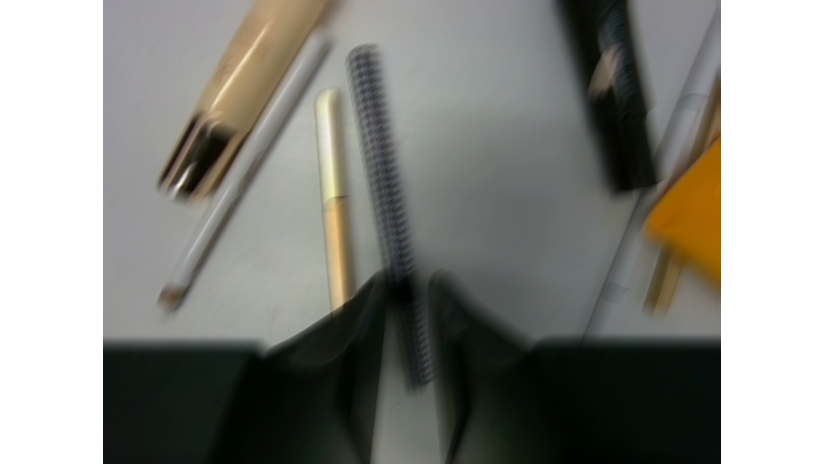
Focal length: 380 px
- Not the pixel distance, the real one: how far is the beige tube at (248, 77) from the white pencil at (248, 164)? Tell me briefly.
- Close to 3.1 centimeters.
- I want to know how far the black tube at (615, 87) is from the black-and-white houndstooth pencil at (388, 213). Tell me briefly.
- Around 8.6 centimeters.
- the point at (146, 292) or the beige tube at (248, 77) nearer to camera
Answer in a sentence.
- The beige tube at (248, 77) is closer.
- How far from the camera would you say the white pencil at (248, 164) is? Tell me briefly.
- Roughly 14.2 centimeters from the viewpoint.
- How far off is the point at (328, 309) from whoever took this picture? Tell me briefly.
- Somewhere near 15.3 centimeters.
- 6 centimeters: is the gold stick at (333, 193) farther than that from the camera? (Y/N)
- Y.
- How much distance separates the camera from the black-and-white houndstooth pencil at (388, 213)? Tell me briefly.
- Estimated at 14.0 centimeters.
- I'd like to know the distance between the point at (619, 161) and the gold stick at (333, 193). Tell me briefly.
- Just about 10.1 centimeters.
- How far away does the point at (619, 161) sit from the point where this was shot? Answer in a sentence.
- I'd estimate 12.9 centimeters.
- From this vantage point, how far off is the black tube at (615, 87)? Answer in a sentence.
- The depth is 12.1 centimeters.
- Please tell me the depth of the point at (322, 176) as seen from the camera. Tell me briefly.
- Approximately 14.5 centimeters.
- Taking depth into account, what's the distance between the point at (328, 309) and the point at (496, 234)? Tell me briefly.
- Around 7.3 centimeters, point to point.
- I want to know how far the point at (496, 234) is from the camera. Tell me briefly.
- Around 14.5 centimeters.
